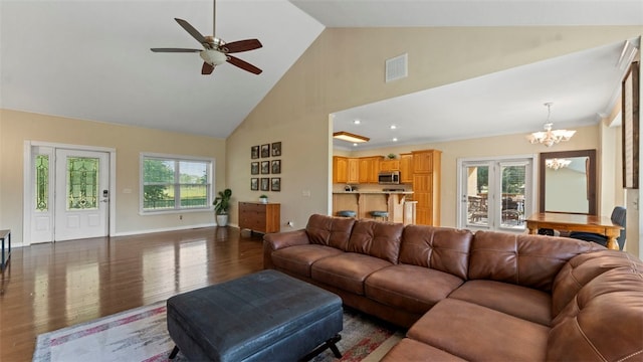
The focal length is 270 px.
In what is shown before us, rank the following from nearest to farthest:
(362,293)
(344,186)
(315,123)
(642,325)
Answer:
1. (642,325)
2. (362,293)
3. (315,123)
4. (344,186)

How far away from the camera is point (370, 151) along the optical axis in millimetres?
8953

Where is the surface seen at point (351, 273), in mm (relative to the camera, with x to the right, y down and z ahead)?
(274, 849, 2477)

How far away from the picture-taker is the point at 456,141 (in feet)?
22.2

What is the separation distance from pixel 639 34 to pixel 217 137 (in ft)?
26.6

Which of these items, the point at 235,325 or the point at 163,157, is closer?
the point at 235,325

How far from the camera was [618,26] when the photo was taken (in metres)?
2.41

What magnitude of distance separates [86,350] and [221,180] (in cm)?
633

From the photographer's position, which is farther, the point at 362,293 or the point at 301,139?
the point at 301,139

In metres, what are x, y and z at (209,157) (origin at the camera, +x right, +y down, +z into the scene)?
(-3.27, -0.69, 7.83)

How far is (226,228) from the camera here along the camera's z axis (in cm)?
743

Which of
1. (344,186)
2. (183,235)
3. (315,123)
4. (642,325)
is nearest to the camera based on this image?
(642,325)

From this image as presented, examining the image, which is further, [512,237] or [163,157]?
[163,157]

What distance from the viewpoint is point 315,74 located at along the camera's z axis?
5117 mm

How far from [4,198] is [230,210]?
14.4 feet

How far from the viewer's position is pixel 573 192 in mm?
5238

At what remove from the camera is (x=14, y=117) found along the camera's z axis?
5199 mm

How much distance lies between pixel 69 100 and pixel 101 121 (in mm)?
857

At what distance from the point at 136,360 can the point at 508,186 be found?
23.3 ft

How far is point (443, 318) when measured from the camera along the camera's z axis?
5.17 ft

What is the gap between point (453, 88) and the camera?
355 centimetres

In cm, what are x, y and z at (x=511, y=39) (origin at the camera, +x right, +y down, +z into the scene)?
(208, -154, 293)

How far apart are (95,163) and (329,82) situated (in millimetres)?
5633
